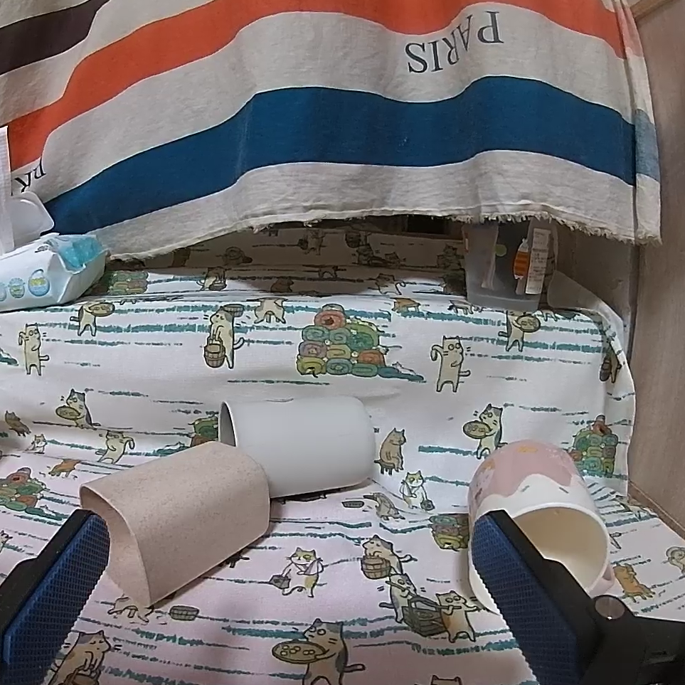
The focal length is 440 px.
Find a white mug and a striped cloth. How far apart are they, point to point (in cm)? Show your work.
White mug: at (309, 444), depth ≈ 31.6 cm
Striped cloth: at (186, 74), depth ≈ 33.0 cm
Difference in the image plane ≈ 35.5 cm
Depth difference = 33.0 − 31.6 = 1.4 cm
Distance = √(difference in the image plane² + depth difference²) = √(35.5² + 1.4²) = 35.5 cm
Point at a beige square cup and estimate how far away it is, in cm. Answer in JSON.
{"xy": [178, 514], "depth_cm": 22.3}
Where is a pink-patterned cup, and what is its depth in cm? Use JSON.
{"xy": [526, 479], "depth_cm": 21.1}
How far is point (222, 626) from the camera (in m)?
0.210
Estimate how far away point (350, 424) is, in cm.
33.0
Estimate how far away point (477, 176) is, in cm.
29.6
